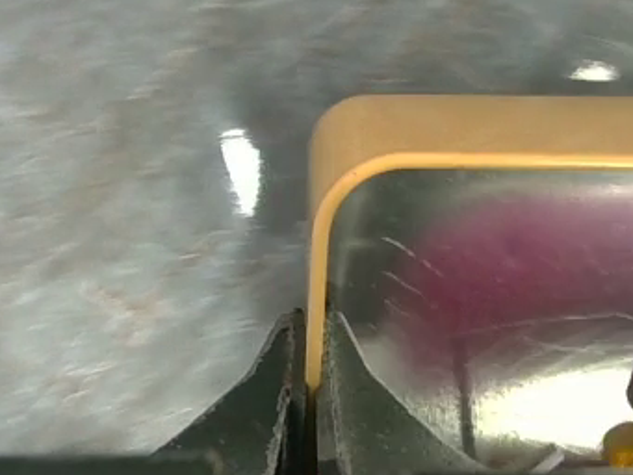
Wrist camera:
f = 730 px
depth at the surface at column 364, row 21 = 18.8 centimeters
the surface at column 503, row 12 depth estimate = 18.7 centimeters
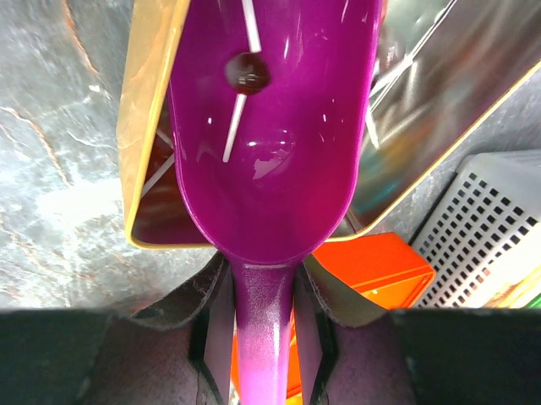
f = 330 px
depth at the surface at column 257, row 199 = 13.0 centimeters
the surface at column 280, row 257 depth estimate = 11.5 centimeters
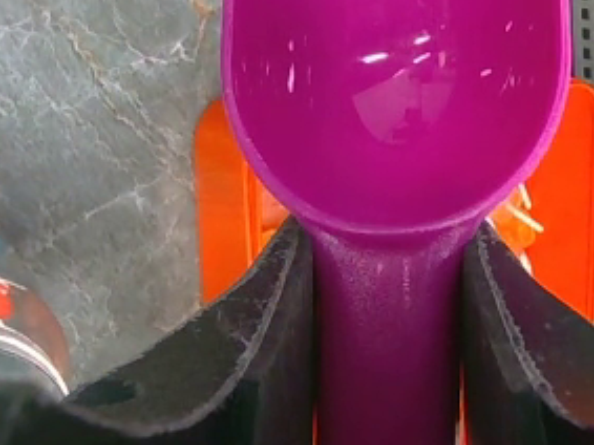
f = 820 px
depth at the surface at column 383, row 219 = 12.3 centimeters
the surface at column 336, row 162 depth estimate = 13.0 centimeters
